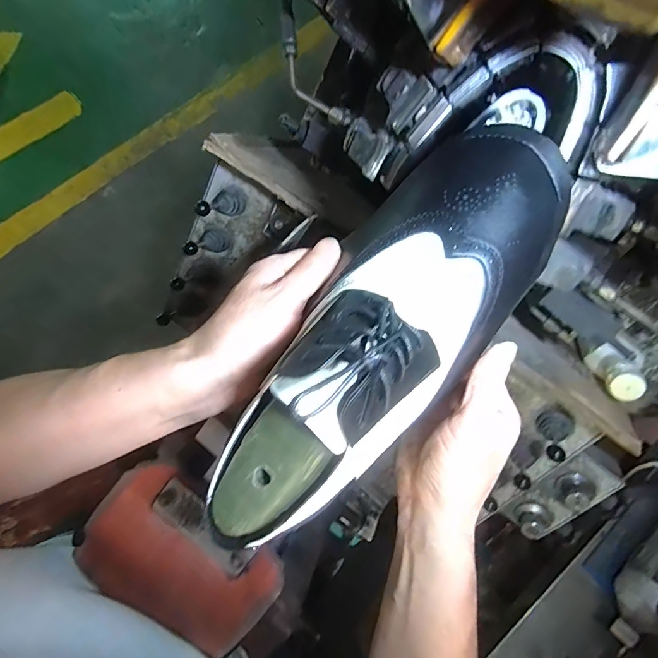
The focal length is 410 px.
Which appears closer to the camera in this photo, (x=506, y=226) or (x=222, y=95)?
(x=506, y=226)

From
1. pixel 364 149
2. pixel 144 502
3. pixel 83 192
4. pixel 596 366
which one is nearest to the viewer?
pixel 144 502

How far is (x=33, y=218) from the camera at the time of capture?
1631 mm

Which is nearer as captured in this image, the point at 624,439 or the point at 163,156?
the point at 624,439

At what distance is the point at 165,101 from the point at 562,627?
226.0 cm

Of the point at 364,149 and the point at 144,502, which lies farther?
the point at 364,149

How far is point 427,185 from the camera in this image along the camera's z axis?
26.0cm

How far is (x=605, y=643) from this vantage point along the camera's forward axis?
621 mm

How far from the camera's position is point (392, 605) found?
0.289 metres

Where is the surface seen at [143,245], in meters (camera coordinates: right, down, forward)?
(-0.814, -0.366, 1.798)

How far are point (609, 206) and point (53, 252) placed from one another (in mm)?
1941

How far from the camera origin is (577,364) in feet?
1.896

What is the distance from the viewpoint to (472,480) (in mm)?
258

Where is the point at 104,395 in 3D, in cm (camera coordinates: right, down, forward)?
(-14.4, 4.3, 26.3)

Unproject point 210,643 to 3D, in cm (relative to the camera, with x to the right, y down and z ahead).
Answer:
(-9.3, 24.8, 32.3)

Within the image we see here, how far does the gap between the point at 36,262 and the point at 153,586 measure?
179.6 centimetres

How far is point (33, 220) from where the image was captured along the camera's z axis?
5.356ft

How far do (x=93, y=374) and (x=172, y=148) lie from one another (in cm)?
171.1

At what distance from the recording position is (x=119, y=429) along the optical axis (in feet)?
0.897

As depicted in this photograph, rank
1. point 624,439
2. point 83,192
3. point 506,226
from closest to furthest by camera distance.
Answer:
point 506,226 < point 624,439 < point 83,192

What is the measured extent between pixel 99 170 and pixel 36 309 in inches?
25.17

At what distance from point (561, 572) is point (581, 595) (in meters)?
0.037

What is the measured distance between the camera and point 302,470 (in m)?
0.218
